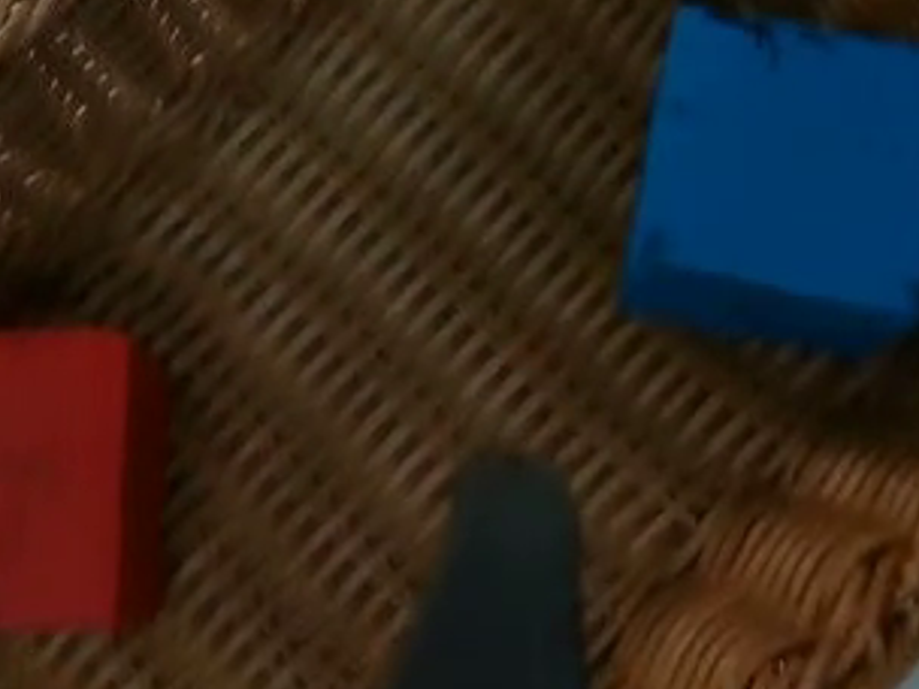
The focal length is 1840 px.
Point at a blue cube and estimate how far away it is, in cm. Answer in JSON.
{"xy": [790, 179], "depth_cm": 32.3}
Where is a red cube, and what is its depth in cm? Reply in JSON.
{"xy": [4, 454], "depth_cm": 31.6}
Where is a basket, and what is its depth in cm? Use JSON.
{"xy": [294, 113], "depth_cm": 38.4}
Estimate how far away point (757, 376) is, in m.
0.37
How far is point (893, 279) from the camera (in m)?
0.32
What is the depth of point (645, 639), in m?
0.35
